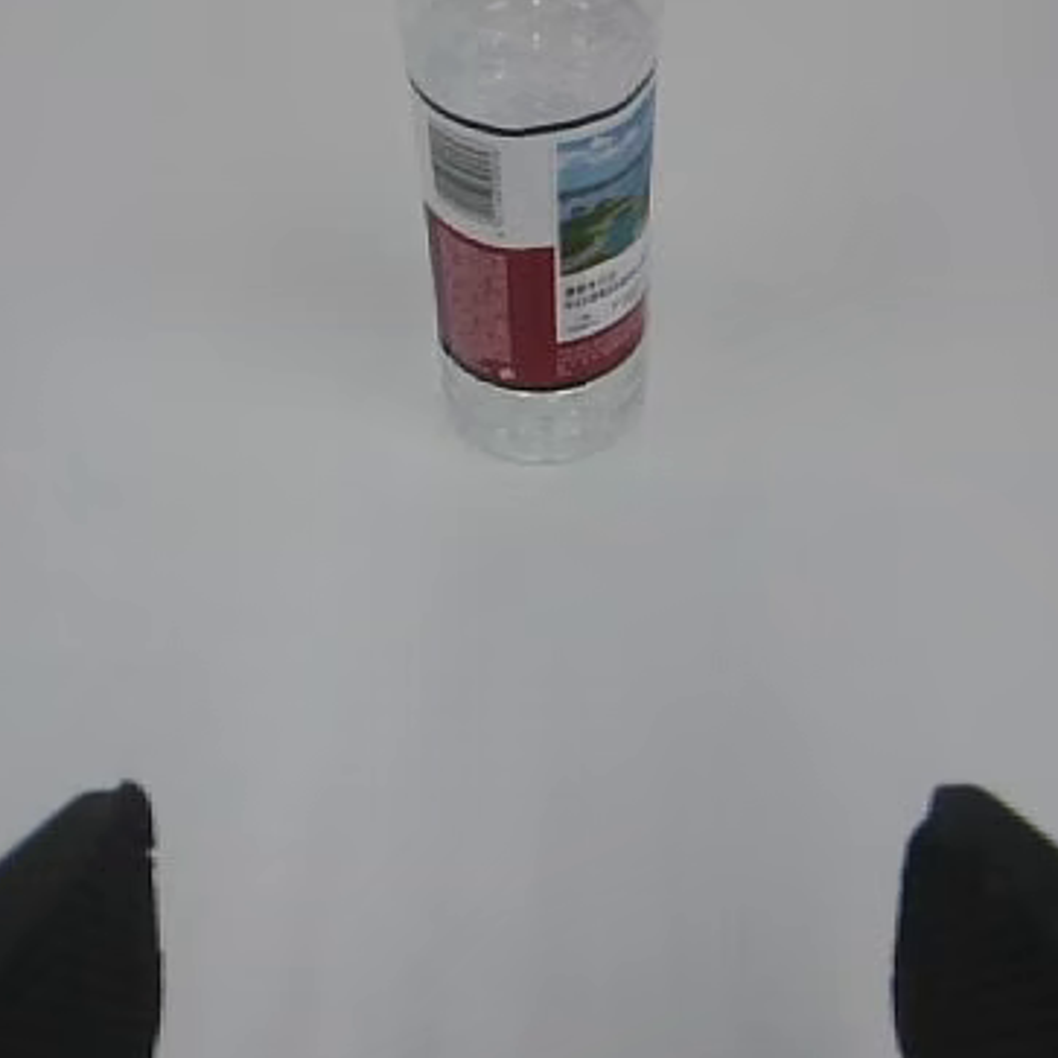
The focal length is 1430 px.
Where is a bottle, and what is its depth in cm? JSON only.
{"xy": [531, 182], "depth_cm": 34.5}
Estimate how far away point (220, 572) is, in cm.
40.8
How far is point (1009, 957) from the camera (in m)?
0.10
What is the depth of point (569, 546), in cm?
41.2
